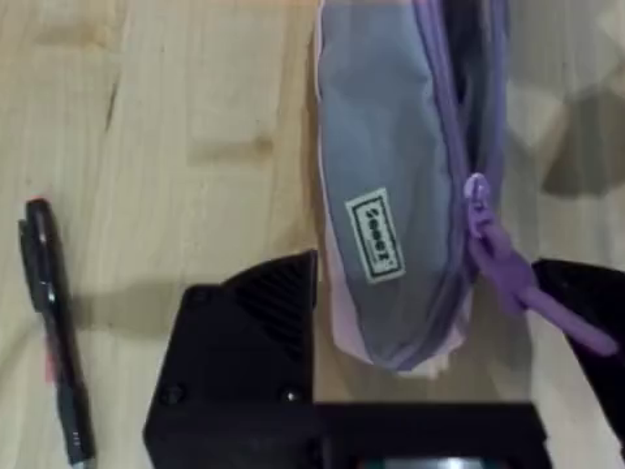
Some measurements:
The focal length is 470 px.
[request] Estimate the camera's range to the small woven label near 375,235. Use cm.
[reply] Approximately 21.0 centimeters.
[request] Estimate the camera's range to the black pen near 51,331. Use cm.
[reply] Approximately 22.6 centimeters.
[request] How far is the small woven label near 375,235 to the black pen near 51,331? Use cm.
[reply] Approximately 16.0 centimeters.
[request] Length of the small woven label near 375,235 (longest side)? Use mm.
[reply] Approximately 39 millimeters.
